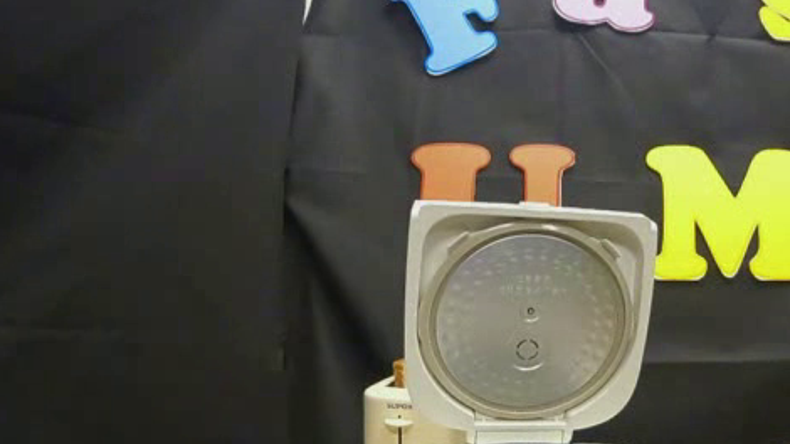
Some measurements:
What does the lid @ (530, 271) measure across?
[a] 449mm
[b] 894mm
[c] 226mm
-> [c] 226mm
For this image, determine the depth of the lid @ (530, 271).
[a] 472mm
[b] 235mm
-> [a] 472mm
